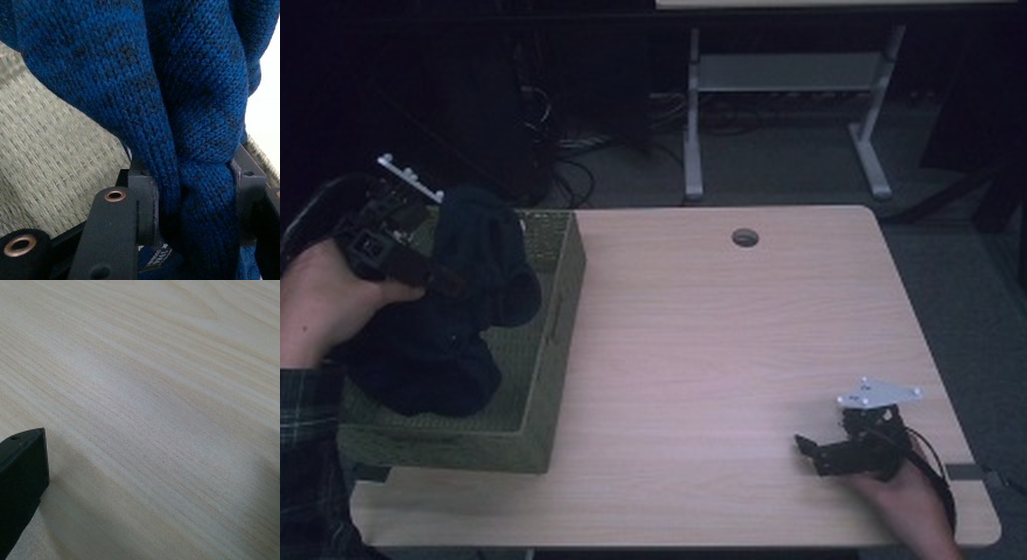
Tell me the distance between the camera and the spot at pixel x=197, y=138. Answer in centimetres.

approximately 7.5 centimeters

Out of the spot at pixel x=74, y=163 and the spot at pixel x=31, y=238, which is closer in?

the spot at pixel x=31, y=238

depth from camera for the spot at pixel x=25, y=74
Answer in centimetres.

approximately 36.3 centimeters

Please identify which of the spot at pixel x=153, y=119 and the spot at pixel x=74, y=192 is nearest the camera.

the spot at pixel x=153, y=119

